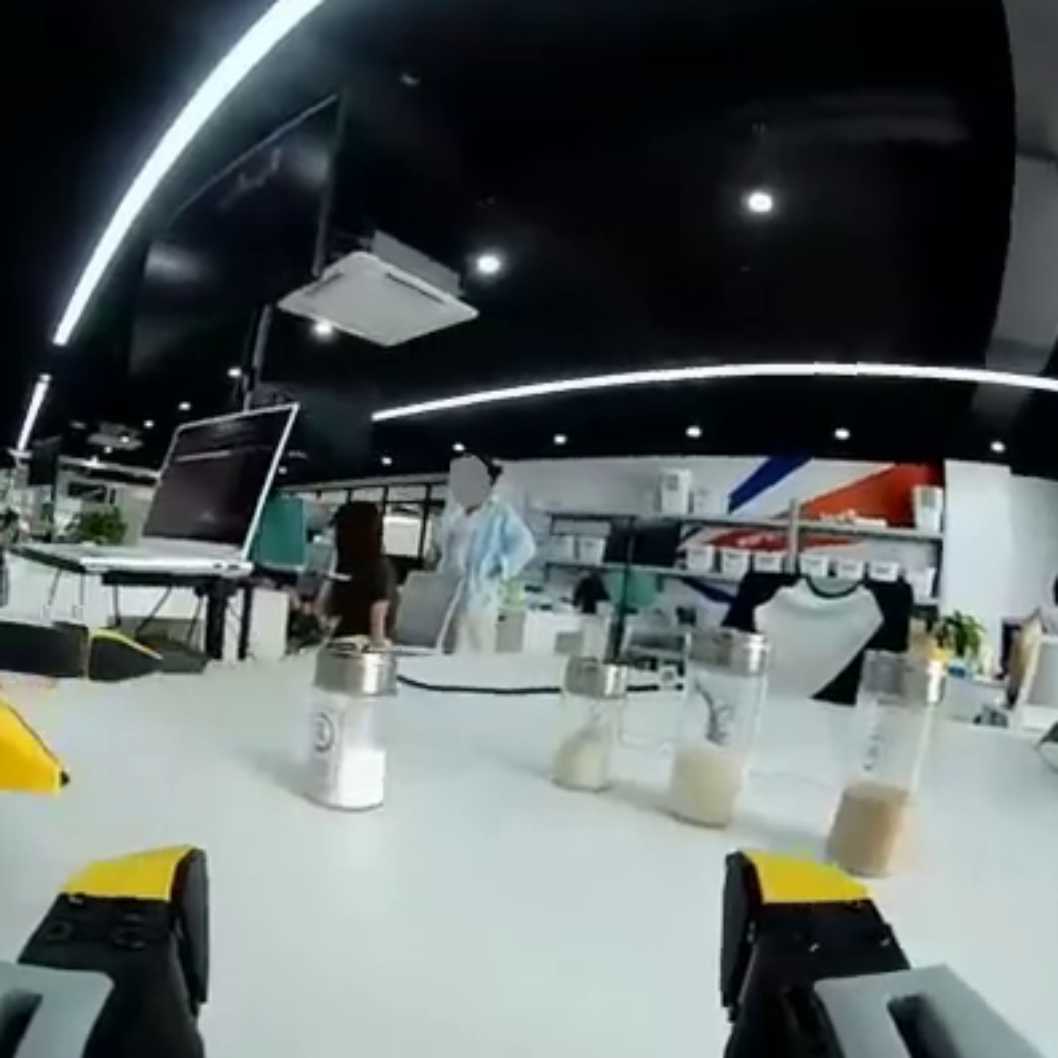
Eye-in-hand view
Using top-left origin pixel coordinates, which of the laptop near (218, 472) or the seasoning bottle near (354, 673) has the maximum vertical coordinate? the seasoning bottle
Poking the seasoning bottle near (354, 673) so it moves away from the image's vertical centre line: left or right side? right
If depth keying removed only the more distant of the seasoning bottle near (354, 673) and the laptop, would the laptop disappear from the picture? yes
